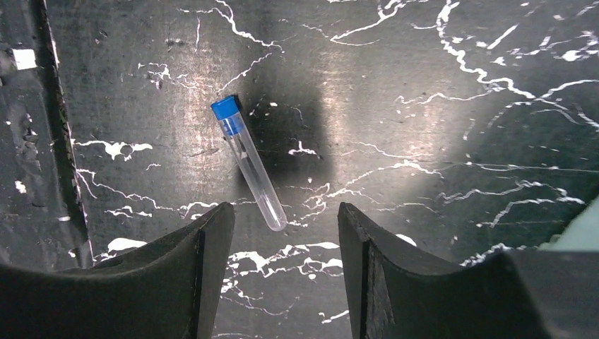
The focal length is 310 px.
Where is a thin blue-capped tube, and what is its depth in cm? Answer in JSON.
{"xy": [248, 171], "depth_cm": 18.0}
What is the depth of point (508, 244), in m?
0.216
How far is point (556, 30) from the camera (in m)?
0.169
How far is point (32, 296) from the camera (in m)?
0.041
